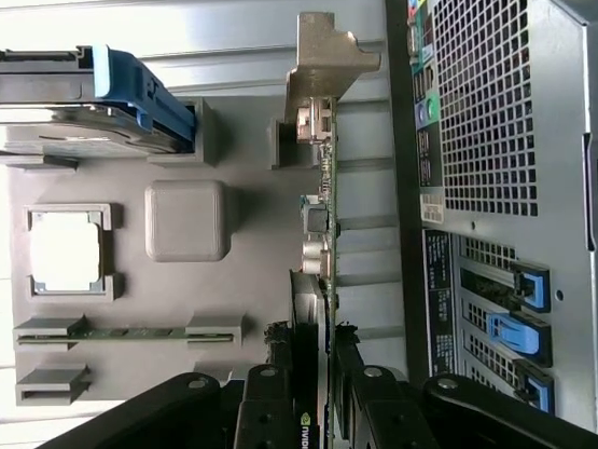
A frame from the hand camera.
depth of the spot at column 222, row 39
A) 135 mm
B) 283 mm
B)
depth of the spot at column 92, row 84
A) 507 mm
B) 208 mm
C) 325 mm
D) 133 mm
D)
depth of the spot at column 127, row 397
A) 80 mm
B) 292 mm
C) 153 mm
B)
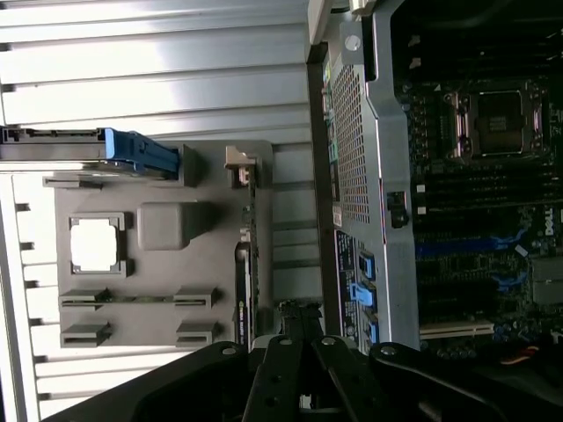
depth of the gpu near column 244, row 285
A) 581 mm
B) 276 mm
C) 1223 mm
B)
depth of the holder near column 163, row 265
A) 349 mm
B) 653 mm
A)
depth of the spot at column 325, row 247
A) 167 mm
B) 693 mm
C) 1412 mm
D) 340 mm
D)
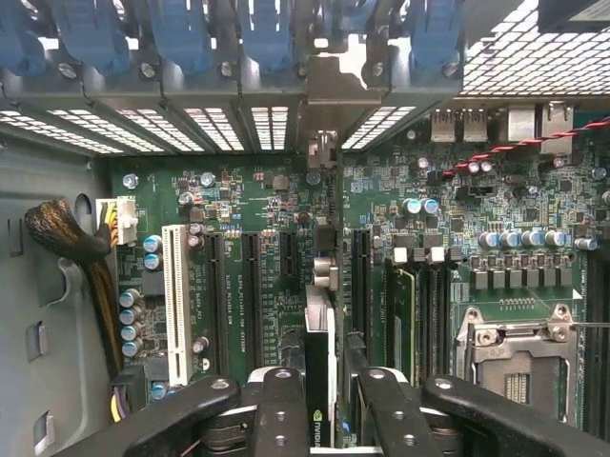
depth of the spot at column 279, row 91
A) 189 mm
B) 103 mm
B)
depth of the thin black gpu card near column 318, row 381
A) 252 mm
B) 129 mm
B)
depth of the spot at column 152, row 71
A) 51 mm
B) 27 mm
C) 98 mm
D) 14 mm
C)
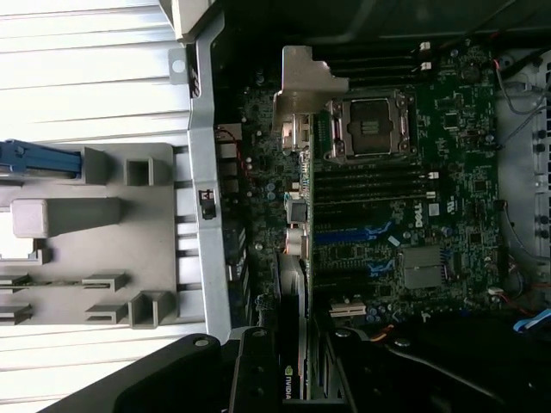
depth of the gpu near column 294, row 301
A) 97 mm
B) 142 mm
B)
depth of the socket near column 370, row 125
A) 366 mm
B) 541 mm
A)
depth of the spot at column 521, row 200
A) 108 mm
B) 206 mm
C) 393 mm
C)
